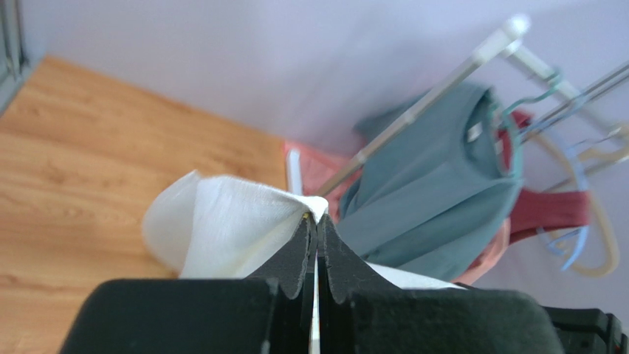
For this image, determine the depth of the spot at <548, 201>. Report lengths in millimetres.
It's roughly 592 millimetres from the lens.
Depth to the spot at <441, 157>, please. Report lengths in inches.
Depth: 22.7 inches.
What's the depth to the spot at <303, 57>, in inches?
That's 27.2 inches.
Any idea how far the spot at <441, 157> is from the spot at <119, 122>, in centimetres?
Best guess: 63.6 centimetres.
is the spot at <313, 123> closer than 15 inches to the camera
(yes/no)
No.
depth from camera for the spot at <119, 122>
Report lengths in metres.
0.644 metres, roughly.
